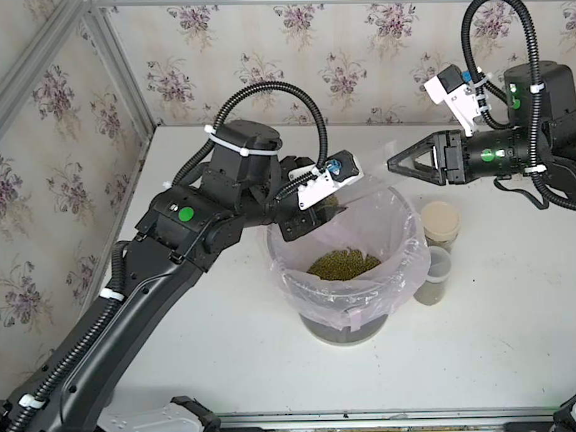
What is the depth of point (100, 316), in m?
0.408
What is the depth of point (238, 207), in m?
0.495
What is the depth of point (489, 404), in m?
0.799
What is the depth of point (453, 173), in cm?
53.8
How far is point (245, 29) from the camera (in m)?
1.066
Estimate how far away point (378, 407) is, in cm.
79.5
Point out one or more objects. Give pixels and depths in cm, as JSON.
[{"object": "mesh bin with plastic bag", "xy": [345, 279], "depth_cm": 65.9}, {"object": "mung beans in bin", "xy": [340, 265], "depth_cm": 93.3}, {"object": "open clear jar", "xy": [432, 292], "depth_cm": 91.2}, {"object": "jar with beige lid", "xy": [441, 227], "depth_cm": 85.6}]
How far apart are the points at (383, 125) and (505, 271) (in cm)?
51.7
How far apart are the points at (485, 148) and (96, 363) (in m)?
0.449
